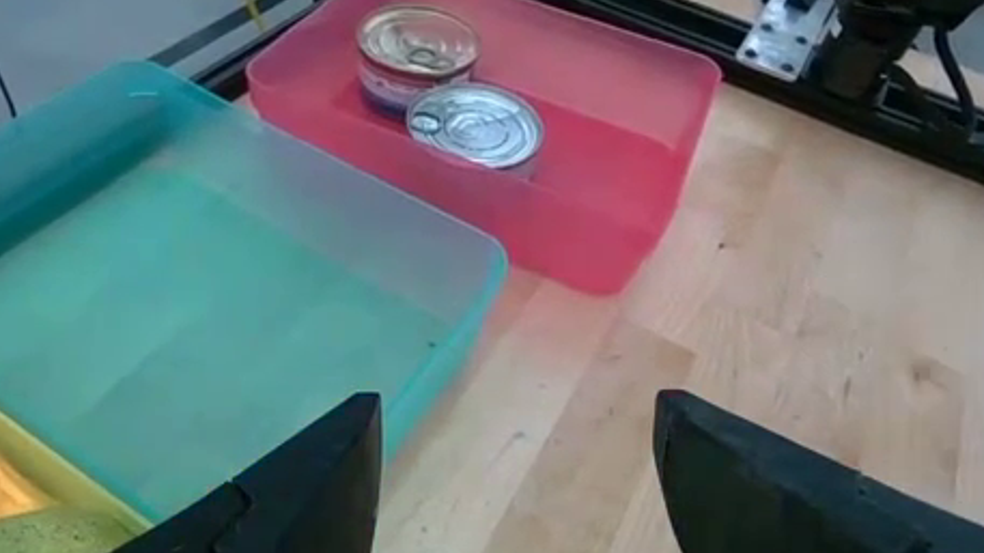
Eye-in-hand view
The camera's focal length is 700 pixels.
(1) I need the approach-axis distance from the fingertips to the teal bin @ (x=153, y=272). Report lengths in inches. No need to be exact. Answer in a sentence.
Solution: Along the gripper's pointing direction, the teal bin @ (x=153, y=272) lies ahead of the fingertips by 10 in.
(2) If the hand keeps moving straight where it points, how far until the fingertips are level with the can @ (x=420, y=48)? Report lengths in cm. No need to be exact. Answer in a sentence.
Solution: The approach depth from the fingertips to the can @ (x=420, y=48) is about 40 cm.
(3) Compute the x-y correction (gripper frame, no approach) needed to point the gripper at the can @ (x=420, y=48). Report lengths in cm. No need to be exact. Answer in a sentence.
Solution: The sideways and vertical offset from the gripper's axis to the can @ (x=420, y=48) is 3 cm to the left and 5 cm up.
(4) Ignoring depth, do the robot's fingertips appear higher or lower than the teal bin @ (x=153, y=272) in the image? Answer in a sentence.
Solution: The robot's fingertips are lower in the image.
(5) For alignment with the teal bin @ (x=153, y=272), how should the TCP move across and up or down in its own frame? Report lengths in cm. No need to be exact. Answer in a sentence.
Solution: In the gripper's own frame, pointing the fingers straight at the teal bin @ (x=153, y=272) calls for a shift of 17 cm to the left and 6 cm down.
